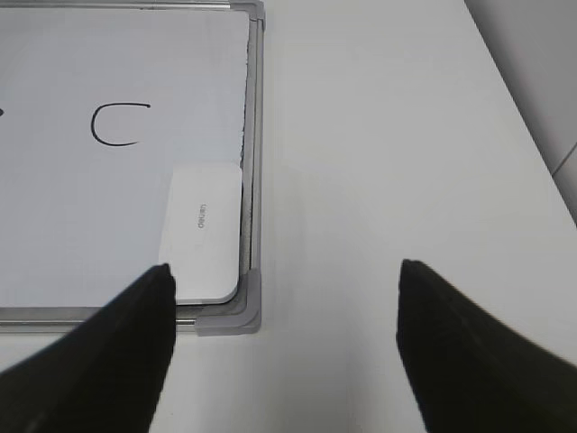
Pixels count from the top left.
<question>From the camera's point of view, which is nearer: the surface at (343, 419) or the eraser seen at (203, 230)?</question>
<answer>surface at (343, 419)</answer>
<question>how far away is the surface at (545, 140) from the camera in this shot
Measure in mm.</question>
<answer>481</answer>
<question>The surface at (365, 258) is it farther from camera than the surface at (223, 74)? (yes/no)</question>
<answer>No</answer>
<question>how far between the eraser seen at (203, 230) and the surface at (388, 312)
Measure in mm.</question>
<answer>160</answer>
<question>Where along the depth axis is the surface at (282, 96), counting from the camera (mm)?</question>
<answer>500</answer>
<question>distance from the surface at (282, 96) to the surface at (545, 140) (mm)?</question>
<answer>289</answer>
